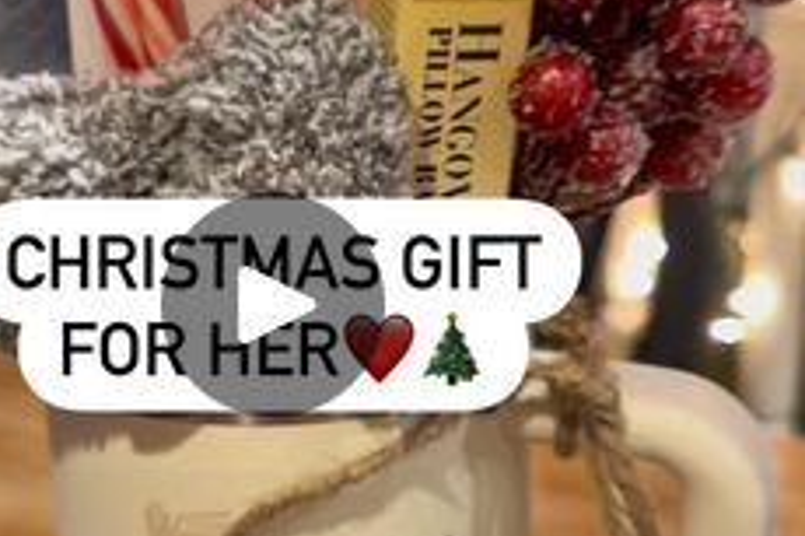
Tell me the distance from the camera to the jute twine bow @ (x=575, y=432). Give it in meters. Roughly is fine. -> 0.66 m
